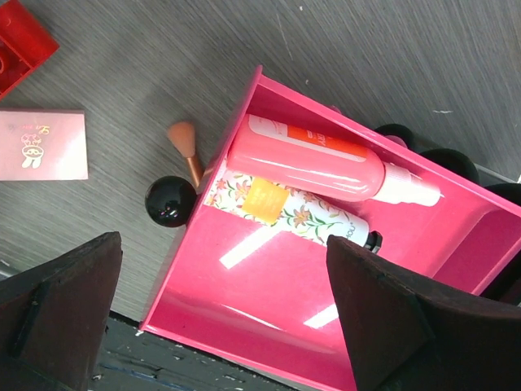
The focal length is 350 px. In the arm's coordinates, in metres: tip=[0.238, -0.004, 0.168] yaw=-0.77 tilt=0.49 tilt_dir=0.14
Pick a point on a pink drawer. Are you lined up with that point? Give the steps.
Pink drawer: pixel (247, 309)
Where the gripper would land: (197, 192)
Offset right in the picture ≈ 0.034 m
Offset up in the picture ≈ -0.107 m
Picture right, in the arm's axes = (cos(yaw), sin(yaw)) = (cos(-0.77), sin(-0.77)) = (0.718, -0.696)
Picture up, in the arm's axes = (-sin(yaw), cos(yaw)) = (0.696, 0.718)
Move = offset right × picture right + offset up × picture up = 0.034 × (0.718, -0.696) + (-0.107) × (0.696, 0.718) = (-0.050, -0.100) m
Goal = tip + move = (0.238, -0.004) + (-0.050, -0.100) = (0.188, -0.104) m
Distance to move = √((-0.050)² + (-0.100)²) = 0.112 m
Lined up (within 0.02 m)? 0.112 ≥ 0.02, so no
